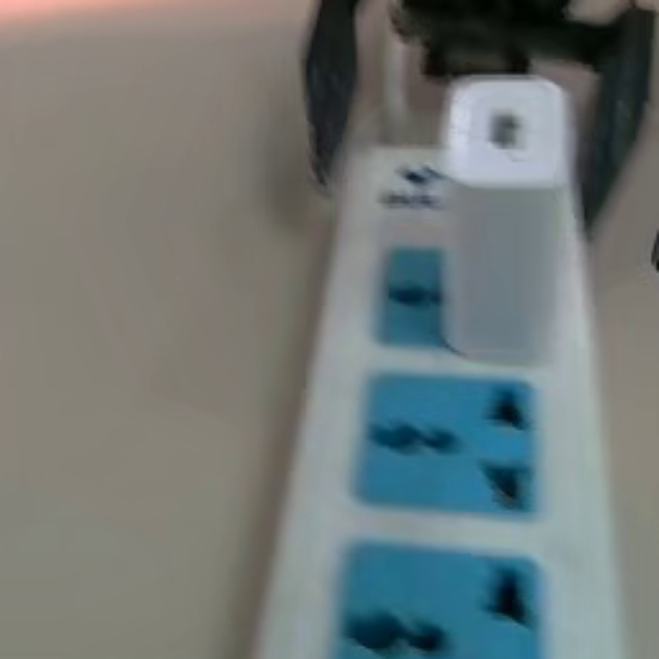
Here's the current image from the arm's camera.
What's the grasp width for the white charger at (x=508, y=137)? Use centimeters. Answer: 2.3 cm
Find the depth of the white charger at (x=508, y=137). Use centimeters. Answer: 22.1 cm
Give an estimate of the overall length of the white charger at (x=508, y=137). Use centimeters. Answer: 6.5 cm
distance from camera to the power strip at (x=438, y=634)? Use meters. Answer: 0.185 m
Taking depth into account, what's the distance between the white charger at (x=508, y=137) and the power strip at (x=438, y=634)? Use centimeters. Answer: 10.2 cm
